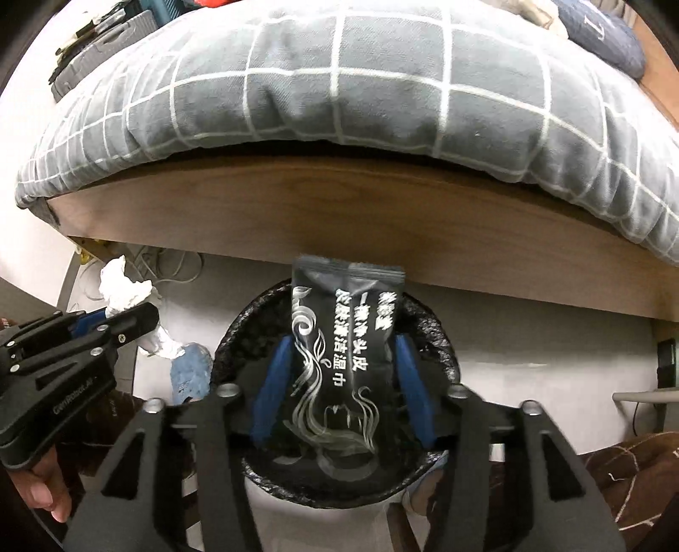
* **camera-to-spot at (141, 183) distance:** 18.8 centimeters.
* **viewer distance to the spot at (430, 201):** 16.7 centimeters.
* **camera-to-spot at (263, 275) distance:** 59.1 centimeters.
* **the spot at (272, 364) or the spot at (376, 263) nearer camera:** The spot at (272, 364).
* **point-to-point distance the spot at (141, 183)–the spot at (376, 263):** 26.0 centimeters.
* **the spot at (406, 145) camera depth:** 11.2 centimeters.
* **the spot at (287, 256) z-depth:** 29.6 centimeters.
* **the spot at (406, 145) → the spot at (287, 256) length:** 21.1 centimeters.
